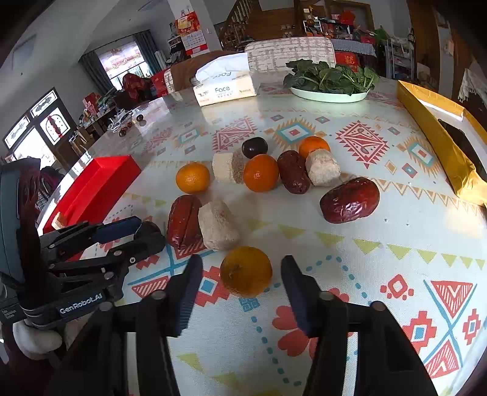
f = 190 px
If the arm drove the camera straight at either of the dark red oblong fruit @ (354, 199) or the small orange fruit @ (193, 176) at the same speed, which would leave less time to stop before impact?
The dark red oblong fruit.
If tape were laid horizontally from the left edge of the picture, which would it reach only using more tape, the dark red oblong fruit @ (354, 199) or the small orange fruit @ (193, 176)?
The dark red oblong fruit.
To close the gap between the small orange fruit @ (193, 176) and the dark red oblong fruit @ (354, 199) by moving only the small orange fruit @ (193, 176), which way should the arm slide it in the image, right or left?
Right.
